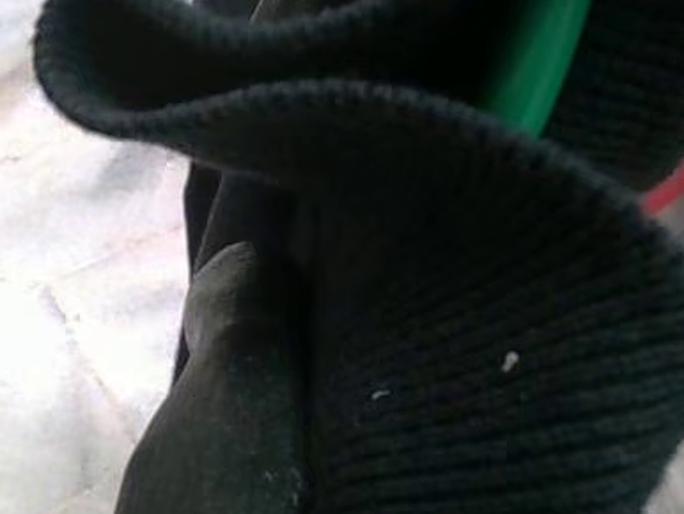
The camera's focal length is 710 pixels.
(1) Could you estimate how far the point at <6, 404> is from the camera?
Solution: That's 75.1 centimeters.
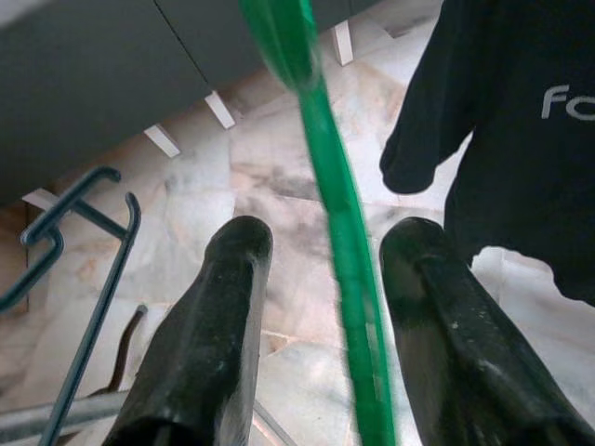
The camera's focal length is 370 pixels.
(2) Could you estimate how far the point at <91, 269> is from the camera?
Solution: That's 104.4 centimeters.
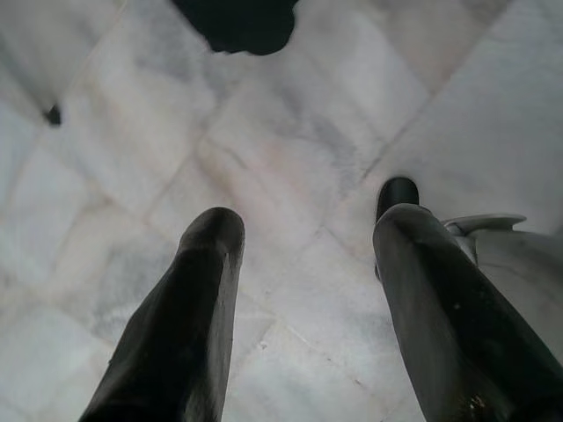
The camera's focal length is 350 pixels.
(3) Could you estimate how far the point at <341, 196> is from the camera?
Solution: That's 62.9 centimeters.
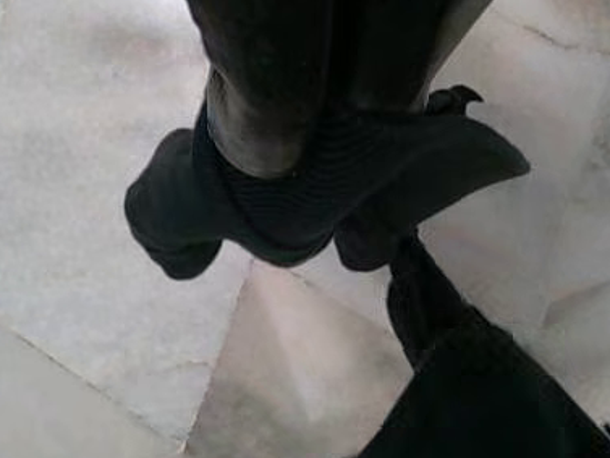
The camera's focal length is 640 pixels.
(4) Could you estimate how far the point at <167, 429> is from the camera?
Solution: That's 68.3 centimeters.
